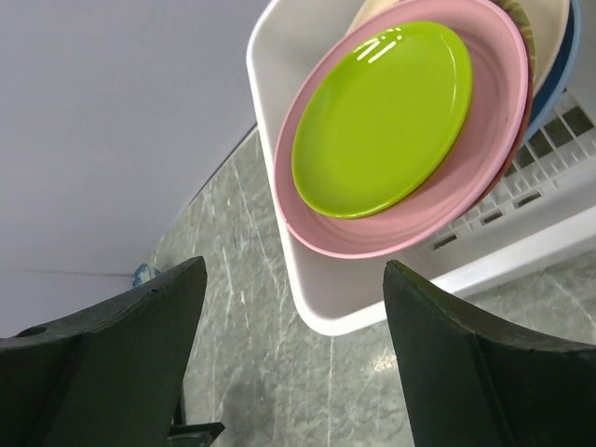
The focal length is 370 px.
**The pink plate located at (494, 41), left of the hand or right of it?**
right

**Gripper needs to go left or right to reach the blue plate located at (545, 101)?**
right

**What distance along the pointing axis separates the jaws from the pink plate located at (494, 41)? A rough figure will do. Write numbers in words.**
fourteen centimetres

